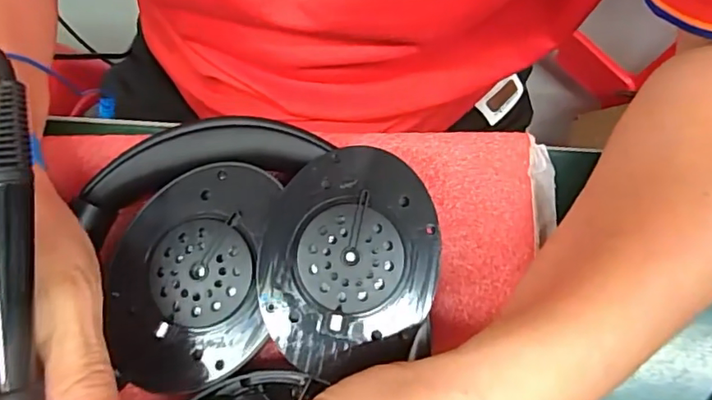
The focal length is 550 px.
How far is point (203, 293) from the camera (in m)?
0.213
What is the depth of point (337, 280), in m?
0.213
